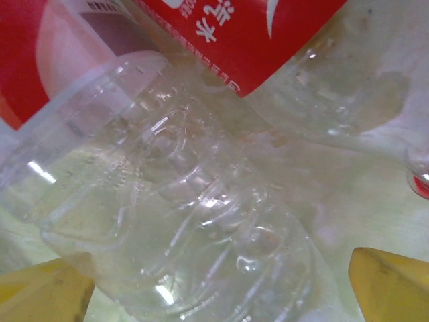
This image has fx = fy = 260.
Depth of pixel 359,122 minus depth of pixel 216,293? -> -2.6 cm.
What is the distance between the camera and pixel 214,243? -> 13.0 cm.
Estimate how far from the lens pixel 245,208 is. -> 12.8 cm.
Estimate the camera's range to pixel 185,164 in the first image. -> 11.8 cm.
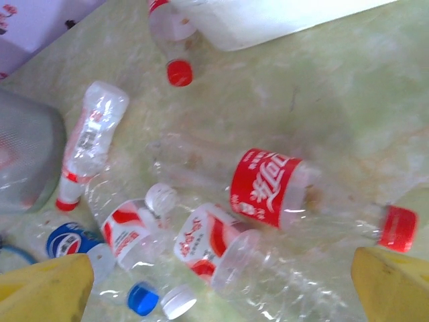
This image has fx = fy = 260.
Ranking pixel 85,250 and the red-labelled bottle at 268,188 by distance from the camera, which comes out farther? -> Pixel 85,250.
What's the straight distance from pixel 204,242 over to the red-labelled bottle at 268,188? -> 7.1 cm.
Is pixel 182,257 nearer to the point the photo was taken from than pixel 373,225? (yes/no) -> No.
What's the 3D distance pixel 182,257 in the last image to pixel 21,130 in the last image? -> 35.4 cm.
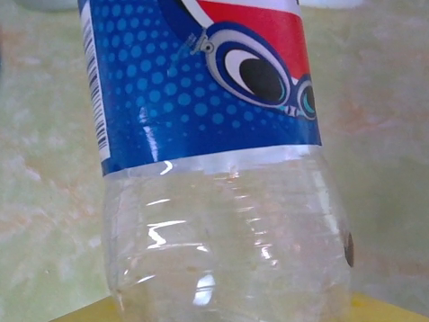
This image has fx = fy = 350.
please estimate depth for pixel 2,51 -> 34.8 cm.
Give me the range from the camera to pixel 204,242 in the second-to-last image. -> 21.9 cm.
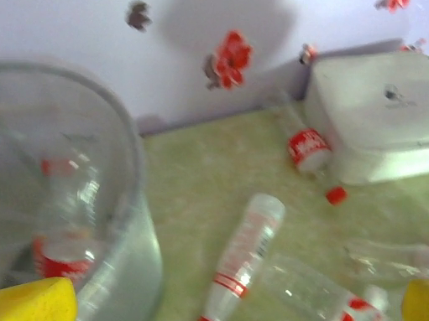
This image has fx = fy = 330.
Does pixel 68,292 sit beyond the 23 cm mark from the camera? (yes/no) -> No.
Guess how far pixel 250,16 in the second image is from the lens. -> 25.6 cm.
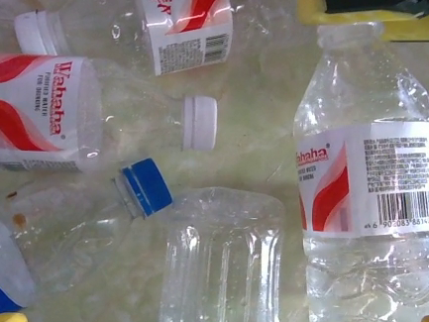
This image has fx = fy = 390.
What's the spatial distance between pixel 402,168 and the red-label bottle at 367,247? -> 3.7 cm.
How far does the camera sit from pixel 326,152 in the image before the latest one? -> 54.2 cm.
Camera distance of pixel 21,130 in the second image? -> 40.7 cm.
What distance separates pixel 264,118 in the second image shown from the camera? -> 27.8 cm.
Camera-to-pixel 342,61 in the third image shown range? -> 26.0 cm.
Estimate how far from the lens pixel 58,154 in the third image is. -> 27.9 cm.
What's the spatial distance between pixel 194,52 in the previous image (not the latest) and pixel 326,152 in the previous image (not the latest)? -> 27.3 cm.
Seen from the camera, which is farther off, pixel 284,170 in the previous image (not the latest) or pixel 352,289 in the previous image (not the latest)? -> Pixel 284,170 in the previous image (not the latest).
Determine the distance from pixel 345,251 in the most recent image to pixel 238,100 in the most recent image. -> 14.0 cm.
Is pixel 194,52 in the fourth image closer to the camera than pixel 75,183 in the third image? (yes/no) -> No.
